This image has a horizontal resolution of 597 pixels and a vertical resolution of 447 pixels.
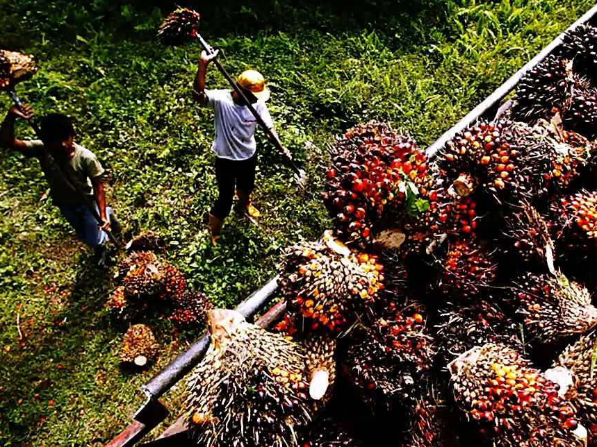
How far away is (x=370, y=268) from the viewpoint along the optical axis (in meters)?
1.90

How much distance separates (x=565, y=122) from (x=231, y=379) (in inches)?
93.8

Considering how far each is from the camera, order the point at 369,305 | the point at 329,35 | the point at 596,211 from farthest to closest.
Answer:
the point at 329,35 → the point at 596,211 → the point at 369,305

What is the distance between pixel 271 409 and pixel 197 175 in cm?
408

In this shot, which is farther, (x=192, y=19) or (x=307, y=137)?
(x=307, y=137)

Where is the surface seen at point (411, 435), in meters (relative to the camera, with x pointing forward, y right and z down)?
(1.87, 0.45, 0.84)

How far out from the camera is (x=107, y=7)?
7.02m

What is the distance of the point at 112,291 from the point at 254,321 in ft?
9.63

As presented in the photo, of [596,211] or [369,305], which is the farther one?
[596,211]

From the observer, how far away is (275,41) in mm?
6774

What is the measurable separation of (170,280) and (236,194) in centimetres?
132

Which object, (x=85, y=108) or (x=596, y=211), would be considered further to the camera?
(x=85, y=108)

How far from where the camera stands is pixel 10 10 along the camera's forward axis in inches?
271

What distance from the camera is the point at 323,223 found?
518 centimetres

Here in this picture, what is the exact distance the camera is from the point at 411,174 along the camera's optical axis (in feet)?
6.53

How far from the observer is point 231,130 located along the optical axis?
14.1ft

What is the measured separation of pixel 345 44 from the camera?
685cm

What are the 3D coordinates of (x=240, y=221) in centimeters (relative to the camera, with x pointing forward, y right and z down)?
(522, -63, -3)

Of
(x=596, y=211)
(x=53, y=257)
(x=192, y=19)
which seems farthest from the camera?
(x=53, y=257)

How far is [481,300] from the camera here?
213 centimetres

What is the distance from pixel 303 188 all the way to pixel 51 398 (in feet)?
10.3

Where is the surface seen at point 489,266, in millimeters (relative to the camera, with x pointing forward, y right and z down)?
(2165, 875, 196)

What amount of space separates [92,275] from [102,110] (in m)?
2.21
